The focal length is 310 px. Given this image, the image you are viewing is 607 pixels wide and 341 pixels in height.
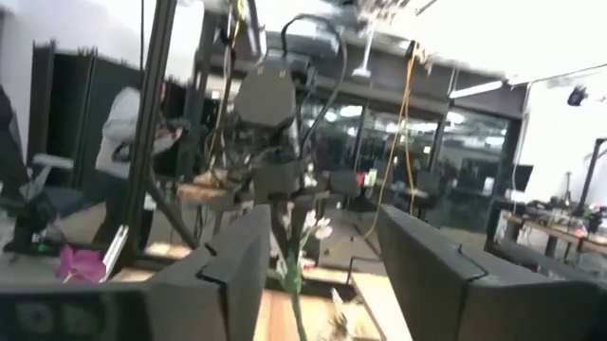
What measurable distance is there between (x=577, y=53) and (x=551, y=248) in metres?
1.97

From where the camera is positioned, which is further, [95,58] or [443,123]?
[443,123]

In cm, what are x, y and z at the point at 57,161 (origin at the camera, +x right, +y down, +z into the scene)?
(-190.2, -4.7, 236.8)

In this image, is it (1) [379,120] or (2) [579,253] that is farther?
(1) [379,120]

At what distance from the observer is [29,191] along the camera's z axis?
0.70 m

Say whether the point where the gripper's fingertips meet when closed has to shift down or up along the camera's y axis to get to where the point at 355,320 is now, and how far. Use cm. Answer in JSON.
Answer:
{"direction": "down", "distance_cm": 34.2}

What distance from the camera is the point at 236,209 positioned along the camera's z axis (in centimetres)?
38.1

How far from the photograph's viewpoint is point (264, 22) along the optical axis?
10.678ft

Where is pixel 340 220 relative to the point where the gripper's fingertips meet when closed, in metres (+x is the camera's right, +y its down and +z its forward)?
(0.618, 0.855, 5.009)

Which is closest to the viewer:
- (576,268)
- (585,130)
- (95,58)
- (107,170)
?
(107,170)

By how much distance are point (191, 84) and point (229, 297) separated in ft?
15.82

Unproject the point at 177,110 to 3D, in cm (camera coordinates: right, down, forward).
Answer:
(-178.9, -82.5, 442.5)

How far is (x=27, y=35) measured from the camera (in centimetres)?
337.6

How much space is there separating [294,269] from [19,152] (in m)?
0.70

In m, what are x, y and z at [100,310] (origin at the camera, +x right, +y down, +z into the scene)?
(-0.022, 0.016, 0.034)

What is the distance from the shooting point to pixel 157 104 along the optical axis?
73.6 centimetres

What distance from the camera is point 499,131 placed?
199.97 inches

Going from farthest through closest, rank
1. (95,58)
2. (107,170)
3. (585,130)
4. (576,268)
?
(585,130), (95,58), (576,268), (107,170)

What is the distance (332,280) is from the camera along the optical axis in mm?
875

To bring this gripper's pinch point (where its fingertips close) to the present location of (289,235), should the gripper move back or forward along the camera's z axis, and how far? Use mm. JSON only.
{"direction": "forward", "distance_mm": 272}

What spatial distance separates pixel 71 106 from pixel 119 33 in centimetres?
101.3

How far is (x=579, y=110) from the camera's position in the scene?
15.155 feet

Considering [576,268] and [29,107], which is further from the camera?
[29,107]

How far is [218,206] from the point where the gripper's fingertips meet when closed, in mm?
288

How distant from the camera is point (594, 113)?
175.60 inches

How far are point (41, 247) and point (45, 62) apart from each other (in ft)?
11.73

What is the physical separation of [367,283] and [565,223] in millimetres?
3516
